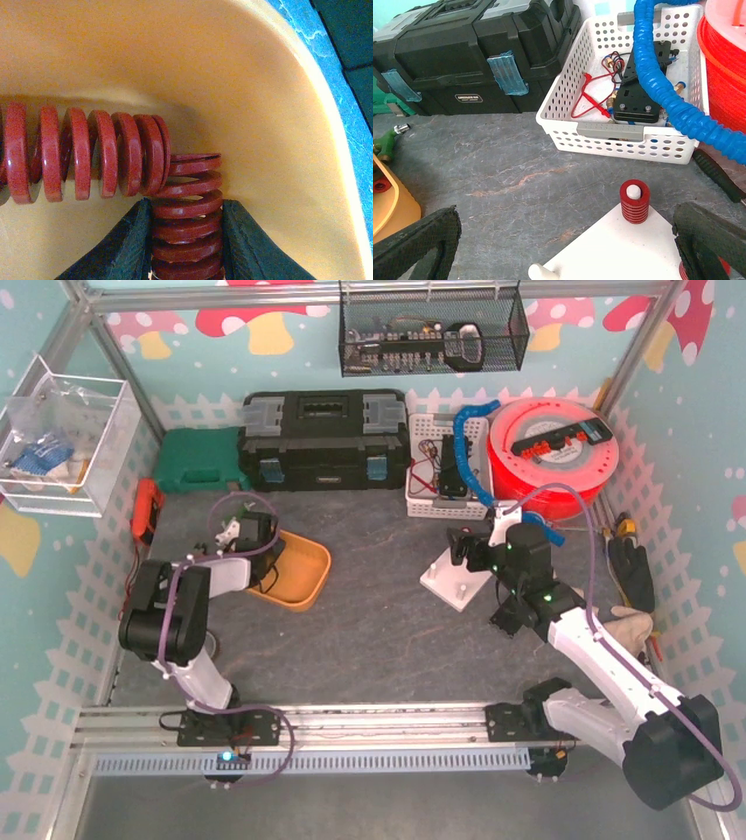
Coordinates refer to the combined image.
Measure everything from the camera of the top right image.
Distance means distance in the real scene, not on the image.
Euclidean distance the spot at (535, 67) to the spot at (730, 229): 314 mm
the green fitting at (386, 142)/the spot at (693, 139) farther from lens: the green fitting at (386, 142)
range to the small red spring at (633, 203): 222 mm
